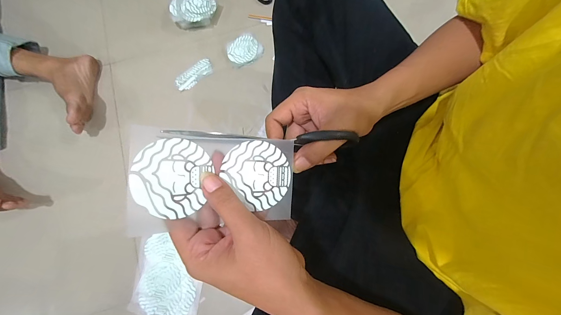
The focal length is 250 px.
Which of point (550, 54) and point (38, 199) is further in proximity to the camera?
point (38, 199)

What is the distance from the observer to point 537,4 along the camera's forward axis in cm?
25.0

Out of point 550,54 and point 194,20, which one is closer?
point 550,54

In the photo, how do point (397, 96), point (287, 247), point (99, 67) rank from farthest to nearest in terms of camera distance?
point (99, 67)
point (397, 96)
point (287, 247)

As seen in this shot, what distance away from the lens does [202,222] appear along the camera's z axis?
8.85 inches

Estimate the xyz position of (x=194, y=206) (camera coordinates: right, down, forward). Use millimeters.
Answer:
(-77, 44, 220)

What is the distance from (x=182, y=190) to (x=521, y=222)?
0.995ft

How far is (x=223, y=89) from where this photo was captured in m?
0.65

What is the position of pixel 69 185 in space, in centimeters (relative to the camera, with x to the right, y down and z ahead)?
(-49.7, 6.6, 58.4)

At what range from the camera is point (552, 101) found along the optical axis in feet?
0.68

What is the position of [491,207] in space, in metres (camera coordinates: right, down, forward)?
(0.219, 0.052, 0.258)

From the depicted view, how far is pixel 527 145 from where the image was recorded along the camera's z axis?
22.6 centimetres

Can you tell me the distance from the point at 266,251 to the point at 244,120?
47.1 cm

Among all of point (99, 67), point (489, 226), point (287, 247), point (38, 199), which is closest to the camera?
point (287, 247)

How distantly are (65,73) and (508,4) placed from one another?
81.6 cm

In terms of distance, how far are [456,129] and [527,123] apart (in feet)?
0.33

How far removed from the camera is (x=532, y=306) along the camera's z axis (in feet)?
0.65

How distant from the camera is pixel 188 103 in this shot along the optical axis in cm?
64.1

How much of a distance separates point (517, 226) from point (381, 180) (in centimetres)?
19.6

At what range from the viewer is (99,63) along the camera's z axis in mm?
656

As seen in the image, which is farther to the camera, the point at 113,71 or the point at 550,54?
the point at 113,71

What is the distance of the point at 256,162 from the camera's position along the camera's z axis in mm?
240

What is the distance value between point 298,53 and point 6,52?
680 millimetres
